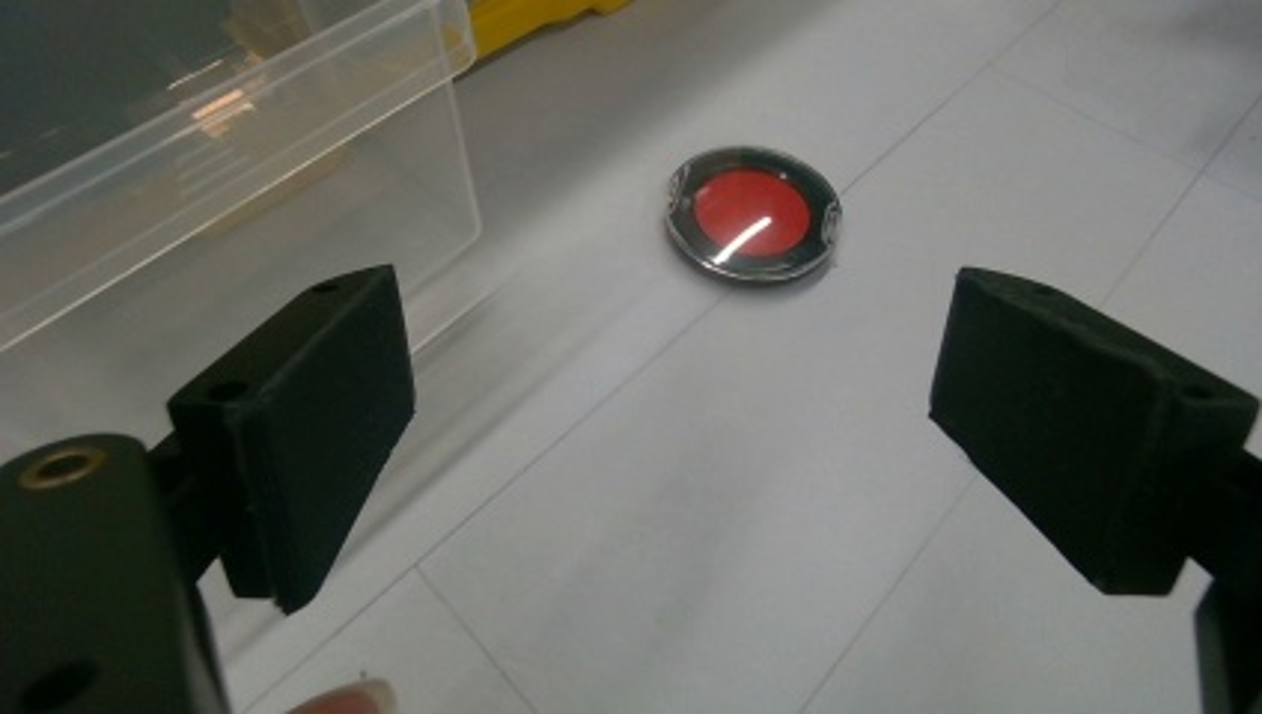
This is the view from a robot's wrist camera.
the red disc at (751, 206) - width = 3.9 cm
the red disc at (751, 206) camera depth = 22.7 cm
